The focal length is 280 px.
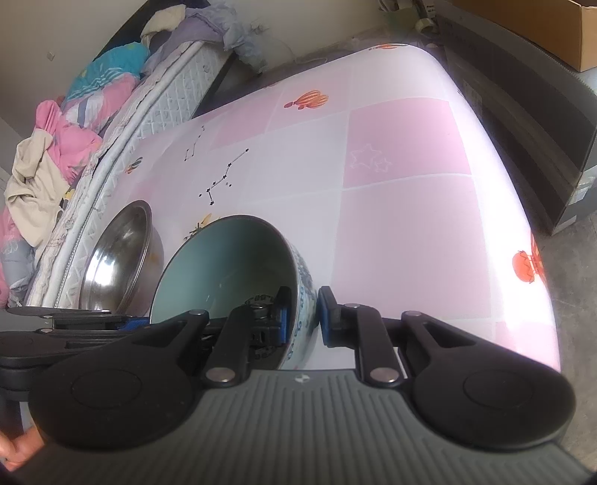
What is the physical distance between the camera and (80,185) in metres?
0.625

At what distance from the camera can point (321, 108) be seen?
0.911 ft

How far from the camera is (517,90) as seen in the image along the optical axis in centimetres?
39.1

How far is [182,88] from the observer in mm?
1009

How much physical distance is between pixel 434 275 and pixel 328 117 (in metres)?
0.188

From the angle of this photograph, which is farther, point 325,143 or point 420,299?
point 325,143

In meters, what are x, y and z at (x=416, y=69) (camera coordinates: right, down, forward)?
(0.122, -0.171, 0.248)

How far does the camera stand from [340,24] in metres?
1.264

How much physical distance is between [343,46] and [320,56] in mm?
146

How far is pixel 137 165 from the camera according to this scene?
48.4 cm

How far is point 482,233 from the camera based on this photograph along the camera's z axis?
14.2 cm

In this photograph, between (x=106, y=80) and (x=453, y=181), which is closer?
(x=453, y=181)

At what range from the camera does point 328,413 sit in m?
0.044

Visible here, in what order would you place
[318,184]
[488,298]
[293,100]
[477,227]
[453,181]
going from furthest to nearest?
[293,100], [318,184], [453,181], [477,227], [488,298]

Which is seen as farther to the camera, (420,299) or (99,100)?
(99,100)

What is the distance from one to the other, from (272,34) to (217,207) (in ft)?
5.204

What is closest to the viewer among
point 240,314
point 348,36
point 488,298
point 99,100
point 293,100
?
point 240,314

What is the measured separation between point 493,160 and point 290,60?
5.543 feet

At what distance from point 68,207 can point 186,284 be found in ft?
2.473

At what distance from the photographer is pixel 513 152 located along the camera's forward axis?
525 mm

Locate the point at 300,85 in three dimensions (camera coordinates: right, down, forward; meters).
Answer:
(-0.003, -0.184, 0.329)

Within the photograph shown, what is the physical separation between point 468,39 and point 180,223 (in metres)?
0.714

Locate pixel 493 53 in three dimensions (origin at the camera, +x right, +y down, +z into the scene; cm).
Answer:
(40.7, -37.2, 39.9)
